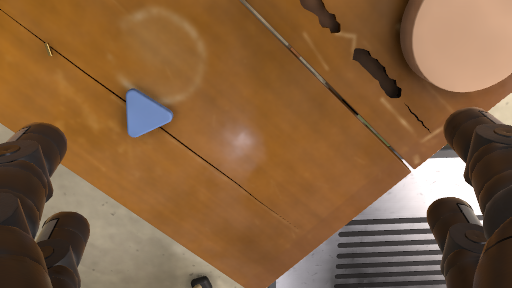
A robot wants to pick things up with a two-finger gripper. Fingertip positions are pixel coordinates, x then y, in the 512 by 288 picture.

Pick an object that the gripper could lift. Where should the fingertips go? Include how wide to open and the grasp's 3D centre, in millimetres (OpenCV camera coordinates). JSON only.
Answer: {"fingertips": [[105, 117], [194, 109]], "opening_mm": 66, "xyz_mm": [-79, -23, 268]}

